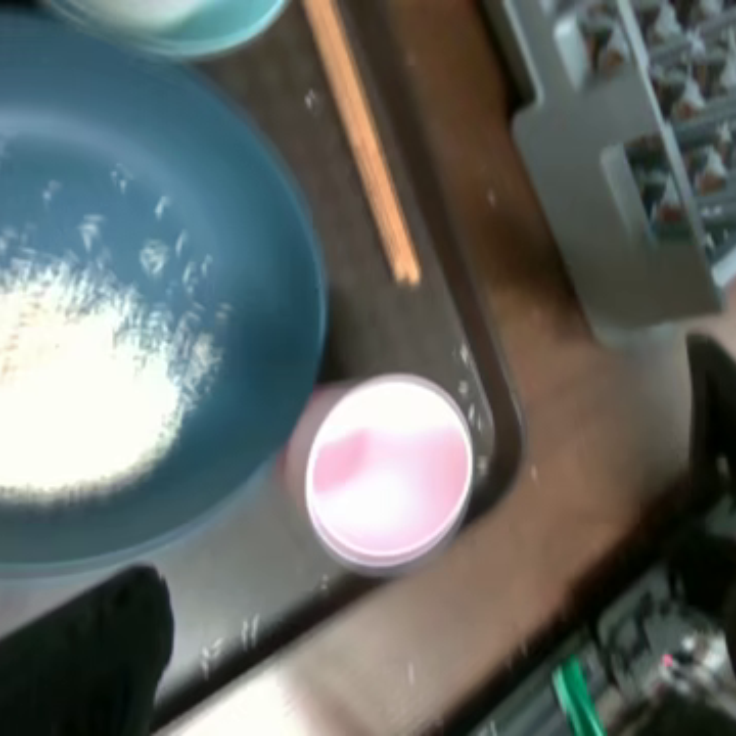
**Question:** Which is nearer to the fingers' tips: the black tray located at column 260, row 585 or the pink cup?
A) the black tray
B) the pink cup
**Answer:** B

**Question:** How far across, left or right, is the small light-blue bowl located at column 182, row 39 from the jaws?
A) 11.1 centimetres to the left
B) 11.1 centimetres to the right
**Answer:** A

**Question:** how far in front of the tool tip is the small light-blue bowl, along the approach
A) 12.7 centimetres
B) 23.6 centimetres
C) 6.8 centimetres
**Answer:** B

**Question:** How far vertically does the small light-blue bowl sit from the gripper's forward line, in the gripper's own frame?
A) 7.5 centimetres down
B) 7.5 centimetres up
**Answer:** B

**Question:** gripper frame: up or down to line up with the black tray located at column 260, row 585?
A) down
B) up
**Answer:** A

